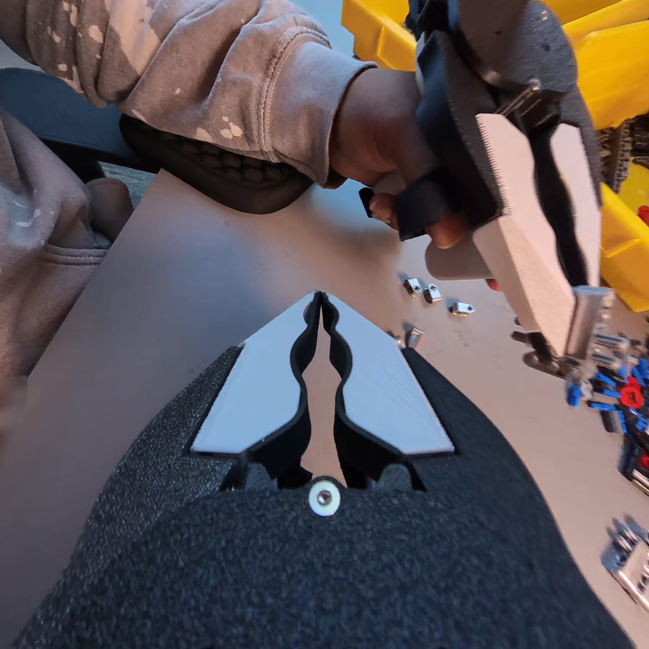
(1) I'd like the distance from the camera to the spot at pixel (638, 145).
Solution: 32 centimetres
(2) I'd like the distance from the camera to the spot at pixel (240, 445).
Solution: 7 centimetres
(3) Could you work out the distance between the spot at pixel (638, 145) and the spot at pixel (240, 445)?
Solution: 52 centimetres
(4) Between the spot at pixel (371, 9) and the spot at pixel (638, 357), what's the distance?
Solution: 41 centimetres
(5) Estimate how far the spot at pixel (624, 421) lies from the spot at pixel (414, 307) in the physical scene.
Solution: 18 centimetres
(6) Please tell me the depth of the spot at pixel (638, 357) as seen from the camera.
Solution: 23 centimetres
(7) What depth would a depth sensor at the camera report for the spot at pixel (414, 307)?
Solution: 22 centimetres
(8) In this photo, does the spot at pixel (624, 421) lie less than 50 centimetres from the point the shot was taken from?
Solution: yes
